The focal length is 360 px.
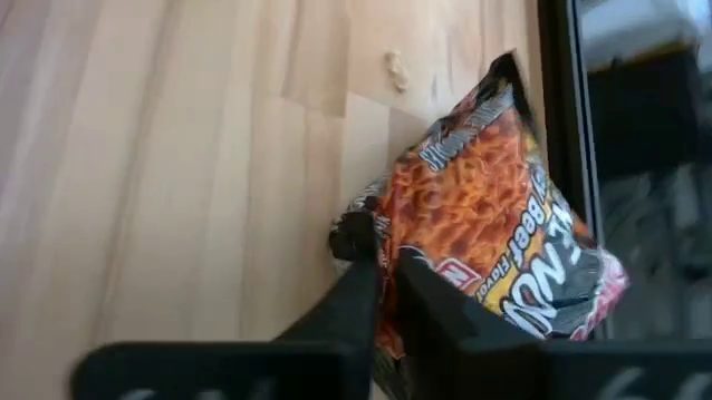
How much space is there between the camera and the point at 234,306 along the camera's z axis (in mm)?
109

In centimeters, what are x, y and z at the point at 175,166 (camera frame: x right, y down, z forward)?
(-5.3, -1.0, 10.5)

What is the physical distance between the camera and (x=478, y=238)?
0.118m

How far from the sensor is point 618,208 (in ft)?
7.469

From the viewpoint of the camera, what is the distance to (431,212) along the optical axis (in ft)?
0.367

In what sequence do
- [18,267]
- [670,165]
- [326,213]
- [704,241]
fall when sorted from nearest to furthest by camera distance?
1. [18,267]
2. [326,213]
3. [670,165]
4. [704,241]

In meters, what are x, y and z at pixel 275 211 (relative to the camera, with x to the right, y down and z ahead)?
(-0.027, 0.004, 0.120)

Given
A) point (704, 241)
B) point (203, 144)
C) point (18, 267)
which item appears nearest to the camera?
point (18, 267)

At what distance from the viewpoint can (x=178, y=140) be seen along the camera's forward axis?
0.349 feet

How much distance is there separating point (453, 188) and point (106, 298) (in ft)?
0.338

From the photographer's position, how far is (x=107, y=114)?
0.097 m

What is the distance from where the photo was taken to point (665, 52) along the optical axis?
64.81 inches

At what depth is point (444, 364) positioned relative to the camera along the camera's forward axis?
6.6 cm

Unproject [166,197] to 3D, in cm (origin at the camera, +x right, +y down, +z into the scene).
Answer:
(-5.4, -0.1, 10.2)

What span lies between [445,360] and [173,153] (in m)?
0.091

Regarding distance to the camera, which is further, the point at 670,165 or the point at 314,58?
the point at 670,165

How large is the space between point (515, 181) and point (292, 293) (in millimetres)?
88

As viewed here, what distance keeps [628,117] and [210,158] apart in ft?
7.282

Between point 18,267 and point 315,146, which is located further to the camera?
point 315,146

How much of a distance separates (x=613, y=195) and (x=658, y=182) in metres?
0.240

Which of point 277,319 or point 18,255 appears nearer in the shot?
point 18,255

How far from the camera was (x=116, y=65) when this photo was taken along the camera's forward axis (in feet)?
0.328

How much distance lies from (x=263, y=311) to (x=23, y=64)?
3.56 inches
